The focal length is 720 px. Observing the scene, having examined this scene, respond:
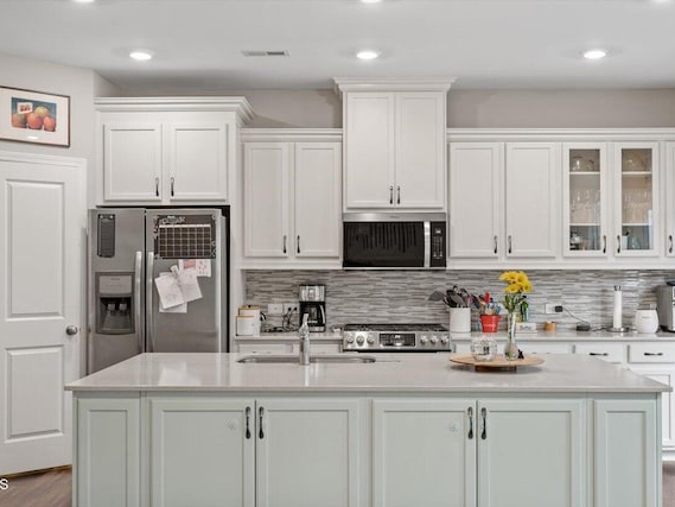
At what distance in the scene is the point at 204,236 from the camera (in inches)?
190

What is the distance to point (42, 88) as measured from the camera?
15.7 feet

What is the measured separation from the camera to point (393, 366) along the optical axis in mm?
3528

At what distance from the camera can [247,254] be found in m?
5.22

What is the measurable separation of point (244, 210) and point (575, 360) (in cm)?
259

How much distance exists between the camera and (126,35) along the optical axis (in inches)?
168

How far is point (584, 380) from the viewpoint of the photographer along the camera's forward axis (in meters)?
3.10

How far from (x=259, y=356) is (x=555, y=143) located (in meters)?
2.81

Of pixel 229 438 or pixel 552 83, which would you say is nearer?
pixel 229 438

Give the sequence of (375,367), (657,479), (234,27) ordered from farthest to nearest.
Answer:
(234,27), (375,367), (657,479)

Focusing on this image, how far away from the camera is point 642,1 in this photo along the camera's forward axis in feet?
12.1

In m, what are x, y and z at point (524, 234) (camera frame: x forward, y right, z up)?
(5.22, 1.36, 0.14)

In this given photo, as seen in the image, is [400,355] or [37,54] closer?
[400,355]

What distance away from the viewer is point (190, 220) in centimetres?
482

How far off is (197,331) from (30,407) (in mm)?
1167

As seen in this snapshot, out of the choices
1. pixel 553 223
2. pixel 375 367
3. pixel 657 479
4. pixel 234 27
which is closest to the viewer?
pixel 657 479

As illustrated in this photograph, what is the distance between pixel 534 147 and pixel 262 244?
6.87ft

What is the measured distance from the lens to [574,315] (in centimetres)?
557

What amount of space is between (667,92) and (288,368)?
390 cm

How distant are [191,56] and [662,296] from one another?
150 inches

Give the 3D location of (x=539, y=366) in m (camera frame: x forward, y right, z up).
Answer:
(3.50, 0.98, -0.55)

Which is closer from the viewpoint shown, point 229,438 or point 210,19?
point 229,438

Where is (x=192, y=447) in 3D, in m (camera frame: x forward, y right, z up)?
(3.05, -0.61, -0.82)
